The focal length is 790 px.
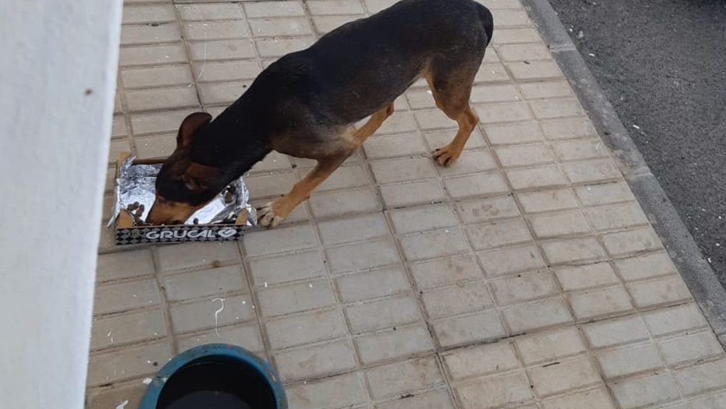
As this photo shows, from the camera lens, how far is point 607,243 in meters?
3.80

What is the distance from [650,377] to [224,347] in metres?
1.85

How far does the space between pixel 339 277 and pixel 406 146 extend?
0.88 meters

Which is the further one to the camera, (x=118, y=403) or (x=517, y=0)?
(x=517, y=0)

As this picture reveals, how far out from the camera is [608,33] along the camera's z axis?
5.08 meters

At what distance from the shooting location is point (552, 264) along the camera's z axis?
3.65 metres

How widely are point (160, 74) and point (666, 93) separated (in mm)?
3019

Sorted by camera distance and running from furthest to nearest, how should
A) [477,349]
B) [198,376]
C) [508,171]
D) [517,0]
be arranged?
1. [517,0]
2. [508,171]
3. [477,349]
4. [198,376]

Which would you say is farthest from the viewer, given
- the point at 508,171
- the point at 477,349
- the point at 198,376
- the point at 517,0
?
the point at 517,0

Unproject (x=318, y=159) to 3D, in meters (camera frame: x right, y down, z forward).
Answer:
(-0.18, -0.19, 3.29)

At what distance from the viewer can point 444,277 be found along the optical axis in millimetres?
3490

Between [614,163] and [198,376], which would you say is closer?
[198,376]

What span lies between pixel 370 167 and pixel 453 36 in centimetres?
79

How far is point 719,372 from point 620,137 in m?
1.42

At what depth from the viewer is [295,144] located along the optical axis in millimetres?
3175

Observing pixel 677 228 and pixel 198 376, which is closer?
pixel 198 376

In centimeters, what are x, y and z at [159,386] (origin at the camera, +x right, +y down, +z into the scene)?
(-68, 61, 262)

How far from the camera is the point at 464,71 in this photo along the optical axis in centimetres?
346

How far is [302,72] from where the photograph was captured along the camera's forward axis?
3.10m

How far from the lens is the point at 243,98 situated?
3146 millimetres

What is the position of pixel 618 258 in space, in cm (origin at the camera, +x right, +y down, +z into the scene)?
(123, 26, 375)

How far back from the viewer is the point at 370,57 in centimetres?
318

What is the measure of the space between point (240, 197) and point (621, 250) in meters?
1.84
